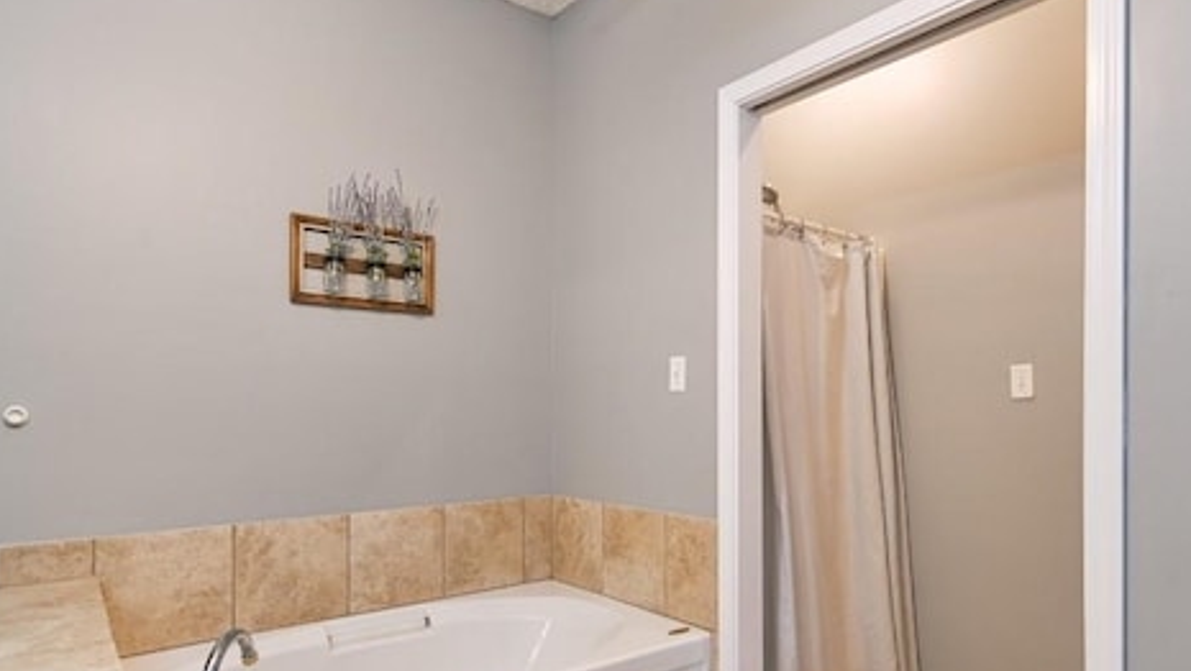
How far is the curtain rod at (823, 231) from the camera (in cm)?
233.8
